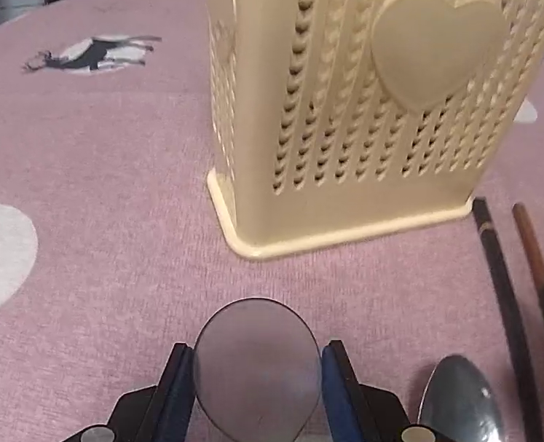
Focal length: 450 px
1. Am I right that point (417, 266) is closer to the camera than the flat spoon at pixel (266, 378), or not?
no
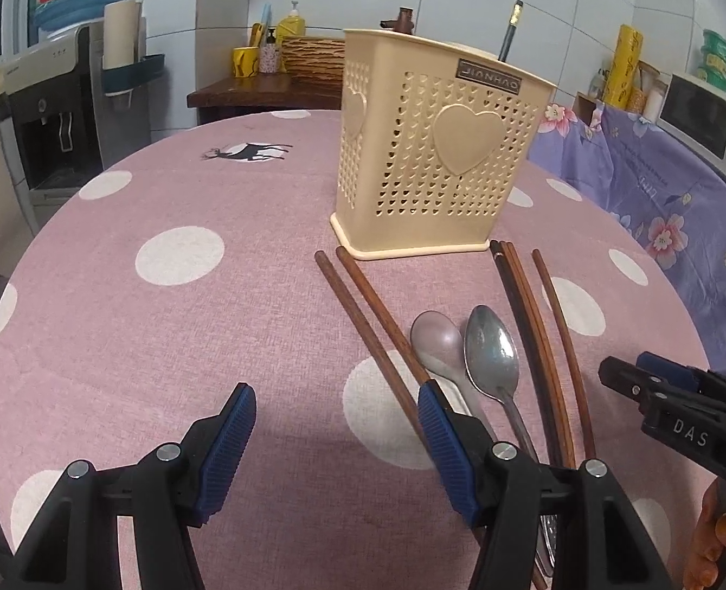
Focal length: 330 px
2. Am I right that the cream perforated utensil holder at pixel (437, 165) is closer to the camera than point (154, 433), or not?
no
